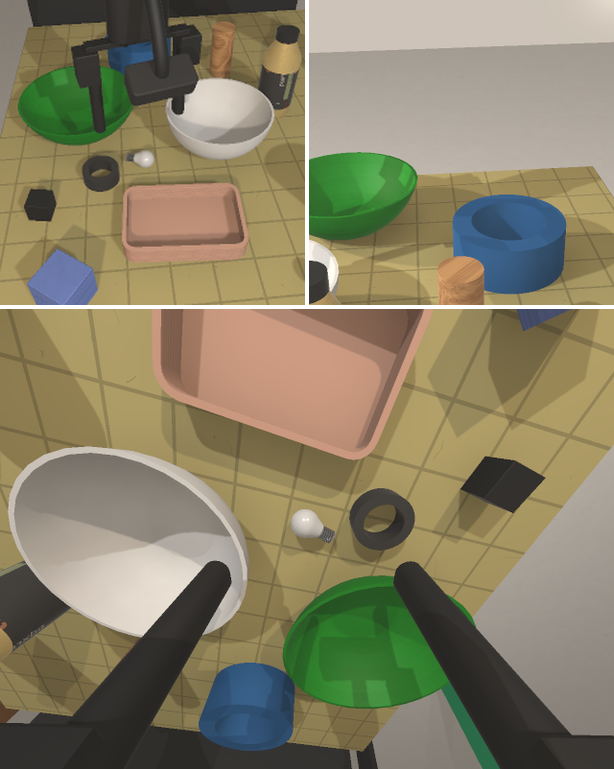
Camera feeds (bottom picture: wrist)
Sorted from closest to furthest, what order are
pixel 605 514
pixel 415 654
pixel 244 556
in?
pixel 244 556
pixel 415 654
pixel 605 514

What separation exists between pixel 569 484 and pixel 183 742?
0.673 m

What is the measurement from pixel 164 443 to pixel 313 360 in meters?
0.122

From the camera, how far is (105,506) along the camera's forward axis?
0.166 meters

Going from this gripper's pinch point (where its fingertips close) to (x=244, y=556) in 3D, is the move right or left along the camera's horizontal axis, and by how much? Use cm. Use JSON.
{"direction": "left", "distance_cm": 4.3}

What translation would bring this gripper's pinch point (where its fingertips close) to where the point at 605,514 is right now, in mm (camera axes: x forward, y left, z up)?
(975, -1510, 144)

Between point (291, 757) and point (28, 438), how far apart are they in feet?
2.002

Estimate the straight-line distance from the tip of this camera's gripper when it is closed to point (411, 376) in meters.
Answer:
0.147

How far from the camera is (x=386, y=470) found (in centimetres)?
17.0

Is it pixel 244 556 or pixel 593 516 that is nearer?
pixel 244 556

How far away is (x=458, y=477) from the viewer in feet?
0.566

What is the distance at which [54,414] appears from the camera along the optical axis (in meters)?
0.154

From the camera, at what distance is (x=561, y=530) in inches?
44.61

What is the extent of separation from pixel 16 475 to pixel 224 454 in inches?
6.78

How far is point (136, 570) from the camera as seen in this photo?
192 millimetres

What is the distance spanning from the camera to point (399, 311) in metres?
0.127

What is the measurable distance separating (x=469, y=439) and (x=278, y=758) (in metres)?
0.604

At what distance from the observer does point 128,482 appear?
0.161m

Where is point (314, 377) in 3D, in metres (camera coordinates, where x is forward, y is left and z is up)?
(0.141, -0.005, 0.106)

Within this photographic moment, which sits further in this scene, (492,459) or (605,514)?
(605,514)

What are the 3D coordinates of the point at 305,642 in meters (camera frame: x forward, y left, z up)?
(0.224, 0.002, -0.108)

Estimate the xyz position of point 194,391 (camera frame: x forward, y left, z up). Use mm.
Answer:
(145, 76, 100)

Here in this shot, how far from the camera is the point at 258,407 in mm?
149

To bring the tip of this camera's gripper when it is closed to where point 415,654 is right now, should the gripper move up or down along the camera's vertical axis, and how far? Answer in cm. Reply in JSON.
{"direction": "down", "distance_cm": 10.6}

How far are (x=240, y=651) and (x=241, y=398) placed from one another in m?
0.271

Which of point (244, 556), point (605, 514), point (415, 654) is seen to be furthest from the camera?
point (605, 514)
